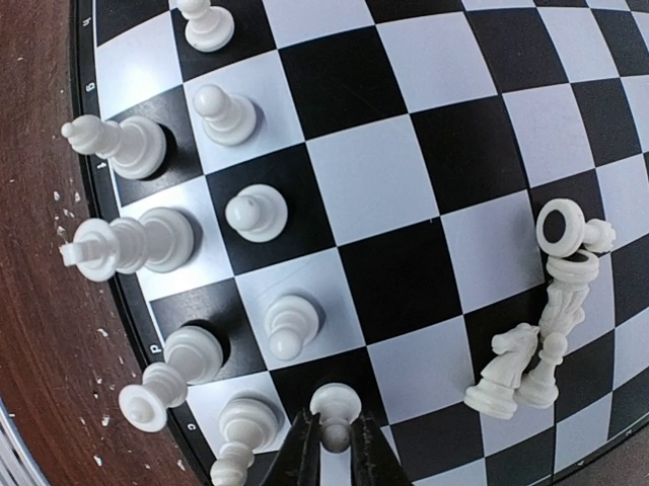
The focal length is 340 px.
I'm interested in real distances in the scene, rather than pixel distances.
Please estimate how far the spot at (124, 157) lies from the spot at (568, 220).
=> 5.1 in
What's the camera depth reading for the spot at (568, 220)?
=> 3.3 in
At what distance from the camera does the spot at (280, 362) appear?
=> 4.0 in
What depth does the camera see the spot at (329, 98) at?
=> 3.7 in
Depth to the spot at (124, 157), please.
=> 3.3 in
how far is the spot at (280, 362) from the spot at (261, 311) in real life
=> 0.7 in
